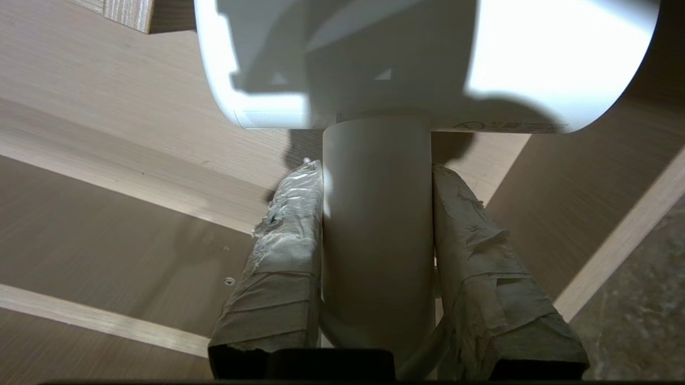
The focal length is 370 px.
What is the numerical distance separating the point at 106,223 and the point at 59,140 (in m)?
0.079

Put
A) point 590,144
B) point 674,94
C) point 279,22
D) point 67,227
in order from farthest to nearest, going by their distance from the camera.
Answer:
point 67,227 > point 590,144 > point 674,94 > point 279,22

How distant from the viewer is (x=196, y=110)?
28.9cm

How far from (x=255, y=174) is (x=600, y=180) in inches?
9.73

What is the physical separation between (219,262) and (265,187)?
7.4 cm

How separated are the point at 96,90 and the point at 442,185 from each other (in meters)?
0.287

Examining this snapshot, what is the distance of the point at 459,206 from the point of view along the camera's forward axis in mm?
108

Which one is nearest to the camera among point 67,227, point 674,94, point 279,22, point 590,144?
point 279,22

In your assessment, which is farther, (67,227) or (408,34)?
(67,227)

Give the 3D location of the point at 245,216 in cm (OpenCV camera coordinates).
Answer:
(-8.7, 2.2, 33.0)

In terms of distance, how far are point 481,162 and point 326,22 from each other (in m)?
0.249

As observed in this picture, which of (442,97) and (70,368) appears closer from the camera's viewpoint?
(442,97)

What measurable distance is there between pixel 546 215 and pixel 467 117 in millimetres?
176

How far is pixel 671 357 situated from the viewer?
0.252 metres

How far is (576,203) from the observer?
22.7 centimetres

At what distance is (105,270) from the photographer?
0.263m

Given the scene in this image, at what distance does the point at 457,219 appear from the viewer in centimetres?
10.3

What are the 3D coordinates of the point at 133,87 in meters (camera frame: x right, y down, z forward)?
(-0.160, -0.081, 0.281)

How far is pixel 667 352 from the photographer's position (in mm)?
255

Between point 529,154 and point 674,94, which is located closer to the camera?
point 674,94

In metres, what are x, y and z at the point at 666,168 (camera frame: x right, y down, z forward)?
(0.161, -0.012, 0.180)

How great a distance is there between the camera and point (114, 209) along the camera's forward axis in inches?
12.13

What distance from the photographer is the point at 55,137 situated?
0.977ft
